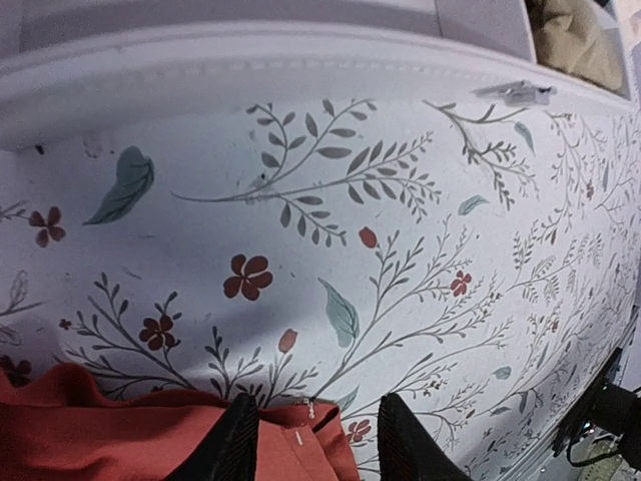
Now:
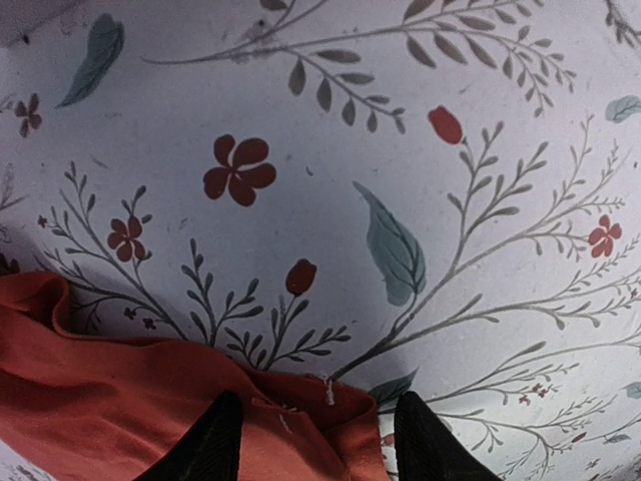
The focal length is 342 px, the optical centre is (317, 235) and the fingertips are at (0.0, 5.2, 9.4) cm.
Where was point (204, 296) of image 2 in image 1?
[222, 365]
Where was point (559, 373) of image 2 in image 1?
[445, 371]
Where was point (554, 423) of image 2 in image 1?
[450, 406]
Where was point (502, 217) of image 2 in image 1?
[399, 285]
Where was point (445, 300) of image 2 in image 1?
[371, 338]
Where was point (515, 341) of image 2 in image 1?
[414, 355]
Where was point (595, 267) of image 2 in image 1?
[456, 302]
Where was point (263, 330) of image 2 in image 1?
[263, 380]
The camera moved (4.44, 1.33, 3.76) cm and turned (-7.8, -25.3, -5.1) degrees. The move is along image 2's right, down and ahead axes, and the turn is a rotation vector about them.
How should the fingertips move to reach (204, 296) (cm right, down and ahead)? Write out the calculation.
Same point in image 1: (222, 365)
Lens distortion: large, but it mostly cancels out here
Corrected for the turn = (222, 365) rotated by (7.8, 25.3, 5.1) degrees = (368, 309)
Parallax in x = 368 - 204 = 164 px
Pixels from centre = 368 - 317 = 51 px
Depth = (focal length * move right - pixels from centre * move ahead) / parallax = (342 * 4.44 - 51 * 3.76) / 164 = (1518.48 - 191.76) / 164 = 1326.72 / 164 = 8.1 cm
Right of the camera = (x - centre x) * depth / focal length = (204 - 317) * 8.1 / 342 = -2.7 cm
Down from the camera = (y - centre y) * depth / focal length = (296 - 235) * 8.1 / 342 = 1.4 cm
From the fingertips = (right, down, depth) - fingertips = (-2.7, 1.4, 8.1) - (0.0, 5.2, 9.4) = (-2.7, -3.8, -1.3) cm
Between the fingers? no
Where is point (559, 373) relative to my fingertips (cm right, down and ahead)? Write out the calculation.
Same point in image 1: (445, 371)
Lens distortion: too large to triangulate
Depth ~ 9.1 cm
Right of the camera ~ 8.4 cm
Down from the camera ~ 4.8 cm
From the fingertips = (right, down, depth) - fingertips = (8.4, 4.8, 9.1) - (0.0, 5.2, 9.4) = (8.4, -0.4, -0.3) cm
Between the fingers? no
